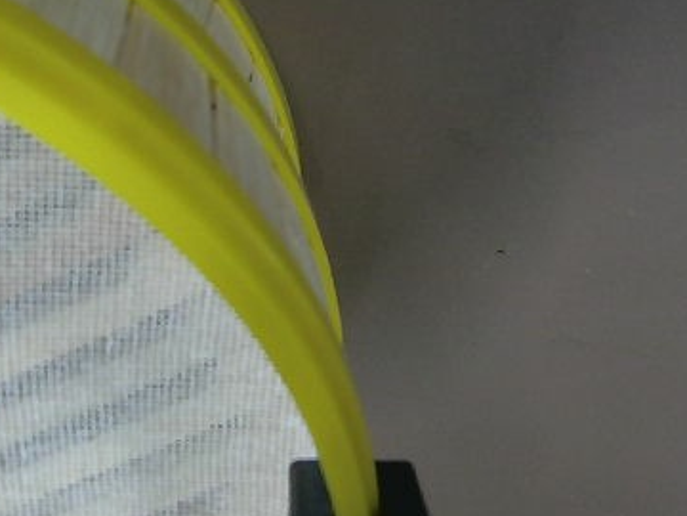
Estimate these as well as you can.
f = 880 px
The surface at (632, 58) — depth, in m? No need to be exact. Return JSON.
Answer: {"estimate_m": 0.23}
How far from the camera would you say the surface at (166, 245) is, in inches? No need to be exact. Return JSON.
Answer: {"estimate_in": 6}
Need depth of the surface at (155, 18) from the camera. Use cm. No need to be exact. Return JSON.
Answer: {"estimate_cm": 14}
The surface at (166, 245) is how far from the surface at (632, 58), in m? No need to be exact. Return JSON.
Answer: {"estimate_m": 0.14}
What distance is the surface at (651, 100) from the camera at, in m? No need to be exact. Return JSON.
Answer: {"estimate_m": 0.23}
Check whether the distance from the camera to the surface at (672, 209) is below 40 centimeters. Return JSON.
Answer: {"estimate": true}
